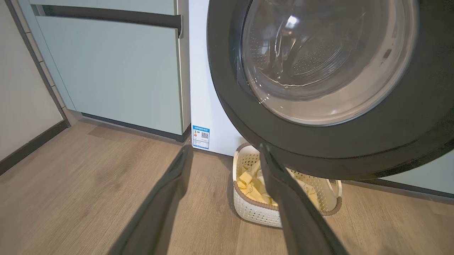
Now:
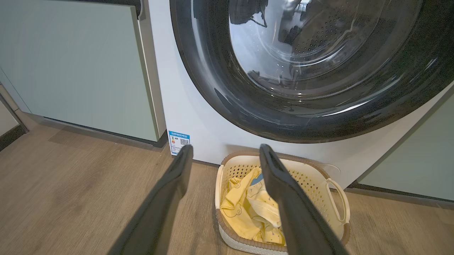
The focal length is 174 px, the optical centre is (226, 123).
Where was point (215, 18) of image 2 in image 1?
[236, 38]
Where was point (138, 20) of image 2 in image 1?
[179, 38]
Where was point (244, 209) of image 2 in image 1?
[255, 188]
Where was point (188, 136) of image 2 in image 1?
[208, 130]
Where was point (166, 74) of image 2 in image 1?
[196, 78]
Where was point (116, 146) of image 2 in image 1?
[145, 140]
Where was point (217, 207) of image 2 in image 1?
[234, 179]
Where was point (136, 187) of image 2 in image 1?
[163, 171]
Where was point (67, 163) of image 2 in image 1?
[106, 152]
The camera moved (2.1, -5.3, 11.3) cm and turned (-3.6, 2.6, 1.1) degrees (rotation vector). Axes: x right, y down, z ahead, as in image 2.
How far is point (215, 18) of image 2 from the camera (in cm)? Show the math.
Same point in image 1: (236, 38)
Lens distortion: small
Without the rotation = (236, 38) rotated by (3.6, -2.6, -1.1) degrees = (227, 24)
Parallax in x = 227 - 215 = 12 px
Pixels from centre = 227 - 226 = 1 px
Depth = (focal length × move right - pixels from centre × move ahead) / parallax = (174 × 2.1 - 1 × 11.3) / 12 = (365.4 - 11.3) / 12 = 354.1 / 12 = 29.5 cm
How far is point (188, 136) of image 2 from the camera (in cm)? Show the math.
Same point in image 1: (208, 130)
Lens distortion: small
Without the rotation = (208, 130) rotated by (3.6, -2.6, -1.1) degrees = (200, 119)
Parallax in y = 119 - 136 = -17 px
Pixels from centre = 119 - 123 = -4 px
Depth = (focal length × move down - pixels from centre × move ahead) / parallax = (174 × (-5.3) - (-4) × 11.3) / (-17) = (-922.2 - (-45.2)) / (-17) = -877 / (-17) = 51.6 cm
